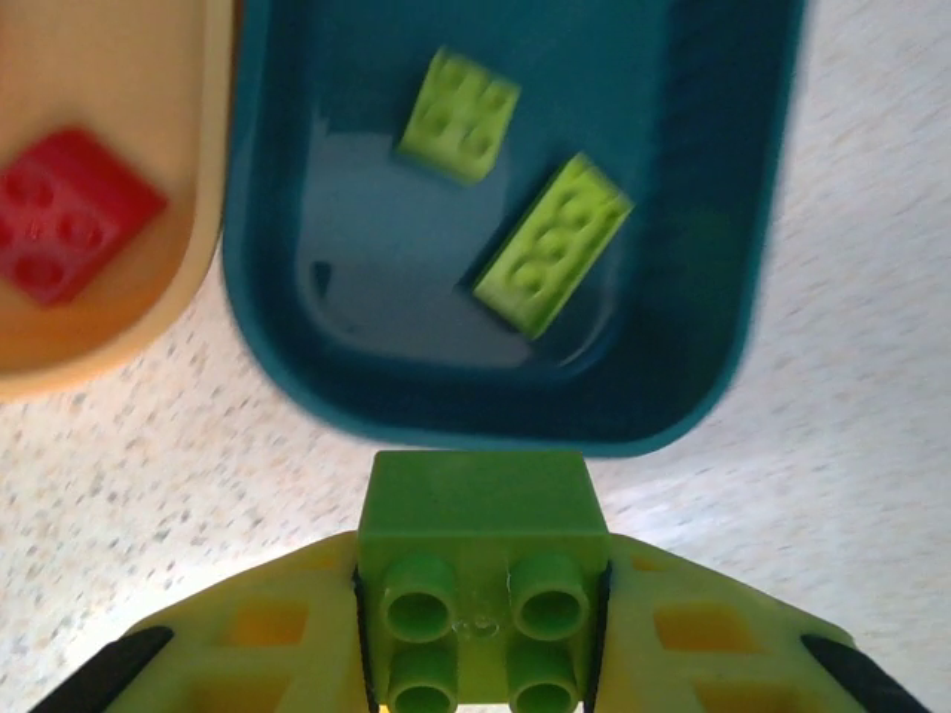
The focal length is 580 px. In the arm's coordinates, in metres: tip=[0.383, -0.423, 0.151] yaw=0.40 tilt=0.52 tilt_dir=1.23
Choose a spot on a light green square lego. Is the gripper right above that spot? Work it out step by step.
Light green square lego: pixel (479, 513)
Going straight down, the gripper lands at: (483, 568)
Gap right in the image ≈ -0.005 m
Gap up in the image ≈ 0.015 m
Image right, in the arm's axes = (cos(yaw), sin(yaw)) = (cos(0.40), sin(0.40)) = (0.921, 0.389)
Image up, in the arm's axes = (-sin(yaw), cos(yaw)) = (-0.389, 0.921)
Move = gap right * image right + gap up * image up = -0.005 * (0.921, 0.389) + 0.015 * (-0.389, 0.921) = (-0.010, 0.012) m
New position = tip + move = (0.383, -0.423) + (-0.010, 0.012) = (0.373, -0.411) m
Length of the move = sqrt((-0.010)^2 + 0.012^2) = 0.016 m
Lined up (within 0.02 m)? 0.016 < 0.02, so yes
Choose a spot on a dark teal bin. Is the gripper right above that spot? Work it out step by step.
Dark teal bin: pixel (372, 320)
Going straight down, the gripper lands at: (483, 568)
Gap right in the image ≈ 0.005 m (measured parallel to the ground, though from here the point appears left of the landing spot)
Gap up in the image ≈ 0.036 m
Image right, in the arm's axes = (cos(yaw), sin(yaw)) = (cos(0.40), sin(0.40)) = (0.921, 0.389)
Image up, in the arm's axes = (-sin(yaw), cos(yaw)) = (-0.389, 0.921)
Move = gap right * image right + gap up * image up = 0.005 * (0.921, 0.389) + 0.036 * (-0.389, 0.921) = (-0.009, 0.035) m
New position = tip + move = (0.383, -0.423) + (-0.009, 0.035) = (0.374, -0.388) m
Length of the move = sqrt((-0.009)^2 + 0.035^2) = 0.036 m
Lined up (within 0.02 m)? 0.036 >= 0.02, so no
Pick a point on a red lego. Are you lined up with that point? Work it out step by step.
Red lego: pixel (67, 211)
Going straight down, the gripper lands at: (483, 568)
Gap right in the image ≈ -0.085 m
Gap up in the image ≈ 0.069 m
Image right, in the arm's axes = (cos(yaw), sin(yaw)) = (cos(0.40), sin(0.40)) = (0.921, 0.389)
Image up, in the arm's axes = (-sin(yaw), cos(yaw)) = (-0.389, 0.921)
Move = gap right * image right + gap up * image up = -0.085 * (0.921, 0.389) + 0.069 * (-0.389, 0.921) = (-0.105, 0.030) m
New position = tip + move = (0.383, -0.423) + (-0.105, 0.030) = (0.278, -0.393) m
Length of the move = sqrt((-0.105)^2 + 0.030^2) = 0.109 m
Lined up (within 0.02 m)? 0.109 >= 0.02, so no
